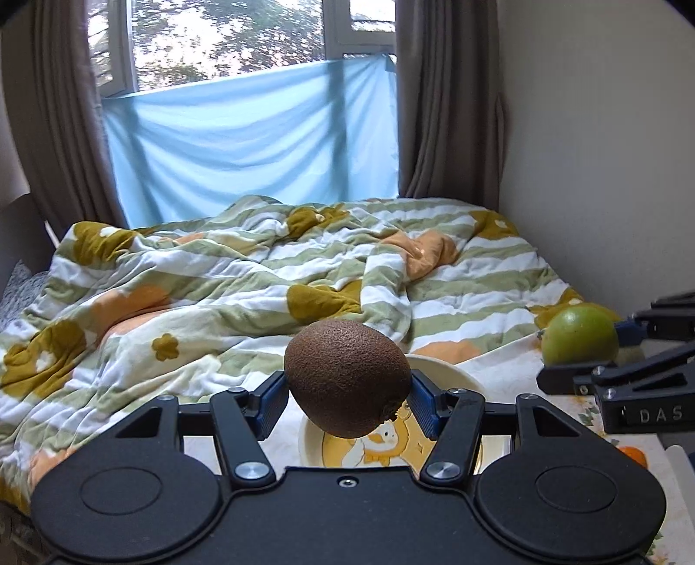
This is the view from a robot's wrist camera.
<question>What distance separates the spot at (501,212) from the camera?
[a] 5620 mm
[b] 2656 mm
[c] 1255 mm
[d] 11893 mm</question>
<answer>[c] 1255 mm</answer>
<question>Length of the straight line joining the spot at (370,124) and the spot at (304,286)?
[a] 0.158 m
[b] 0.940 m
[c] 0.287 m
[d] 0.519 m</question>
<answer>[b] 0.940 m</answer>
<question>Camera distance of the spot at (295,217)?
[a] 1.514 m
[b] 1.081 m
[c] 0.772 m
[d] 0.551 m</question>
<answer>[b] 1.081 m</answer>
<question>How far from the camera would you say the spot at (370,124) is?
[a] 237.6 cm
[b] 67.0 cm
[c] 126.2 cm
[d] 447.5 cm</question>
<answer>[c] 126.2 cm</answer>
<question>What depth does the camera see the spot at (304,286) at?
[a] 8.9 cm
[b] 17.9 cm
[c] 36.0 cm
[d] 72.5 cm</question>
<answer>[d] 72.5 cm</answer>
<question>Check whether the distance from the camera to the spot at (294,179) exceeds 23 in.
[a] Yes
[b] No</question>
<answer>[a] Yes</answer>
